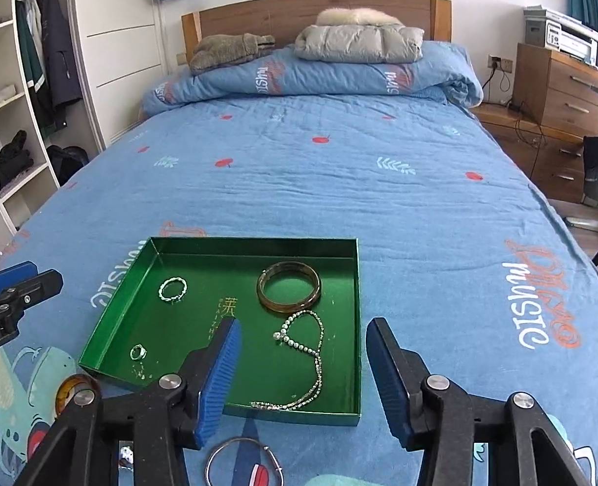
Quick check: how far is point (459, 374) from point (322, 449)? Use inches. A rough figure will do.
6 inches

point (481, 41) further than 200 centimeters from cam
nope

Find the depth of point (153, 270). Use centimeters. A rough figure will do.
41 centimeters

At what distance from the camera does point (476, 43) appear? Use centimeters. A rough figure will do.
124 centimeters

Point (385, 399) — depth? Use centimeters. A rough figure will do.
9 centimeters

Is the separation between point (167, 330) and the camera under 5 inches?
nope

